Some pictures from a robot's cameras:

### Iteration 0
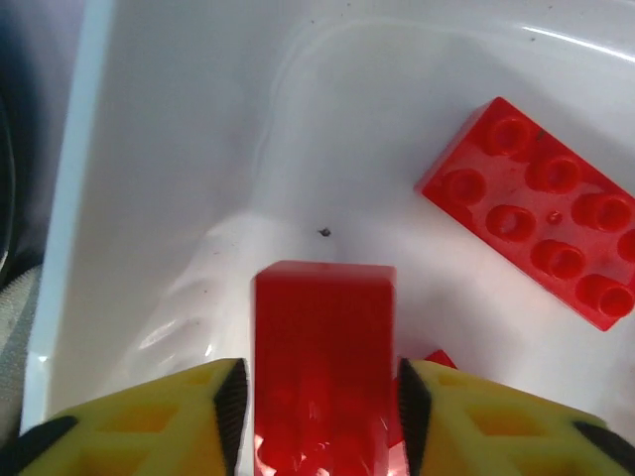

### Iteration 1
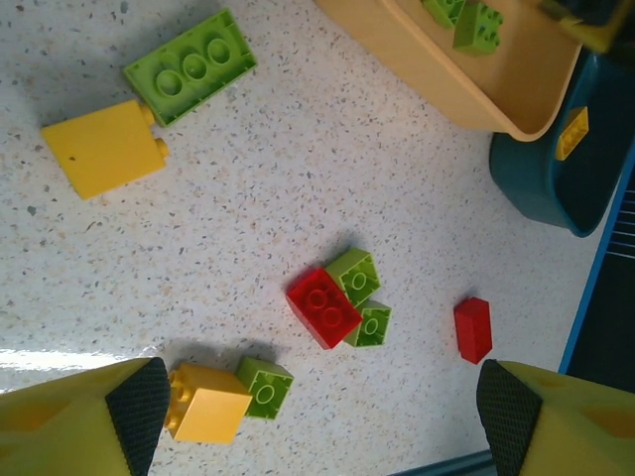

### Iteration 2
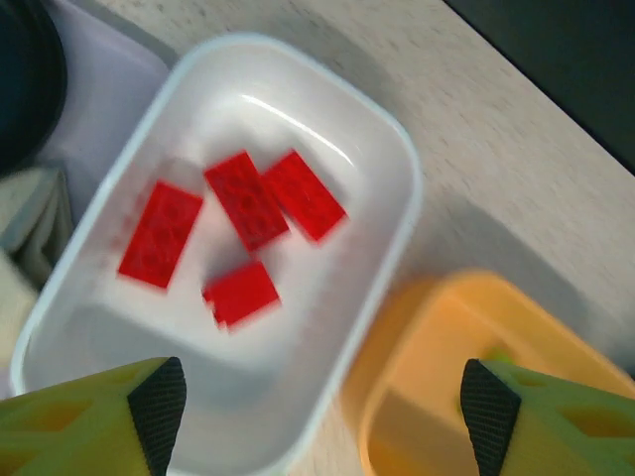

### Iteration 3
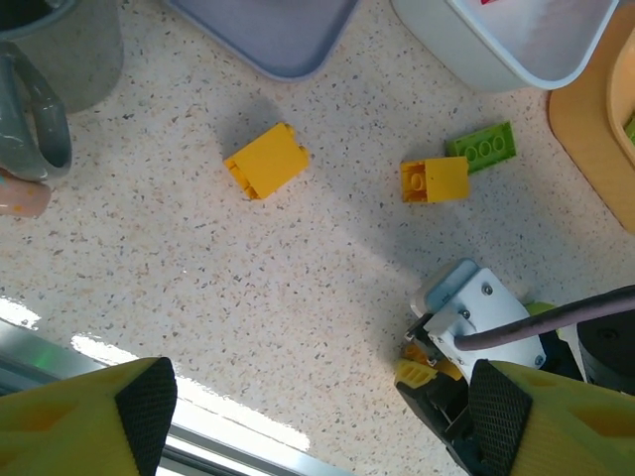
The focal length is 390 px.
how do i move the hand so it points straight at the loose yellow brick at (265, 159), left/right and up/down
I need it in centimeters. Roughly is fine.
4 centimeters left, 1 centimeter up
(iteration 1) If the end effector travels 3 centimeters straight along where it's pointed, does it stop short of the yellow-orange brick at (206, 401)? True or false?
true
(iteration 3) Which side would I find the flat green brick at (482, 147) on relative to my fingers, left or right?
right
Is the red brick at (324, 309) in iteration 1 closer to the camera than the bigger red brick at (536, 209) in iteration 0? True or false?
false
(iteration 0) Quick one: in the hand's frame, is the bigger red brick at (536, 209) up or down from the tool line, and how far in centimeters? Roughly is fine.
3 centimeters up
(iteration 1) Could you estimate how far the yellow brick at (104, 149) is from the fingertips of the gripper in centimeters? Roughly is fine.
13 centimeters
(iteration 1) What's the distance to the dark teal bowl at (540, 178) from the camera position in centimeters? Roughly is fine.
34 centimeters
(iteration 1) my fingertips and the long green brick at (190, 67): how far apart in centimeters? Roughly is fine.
17 centimeters
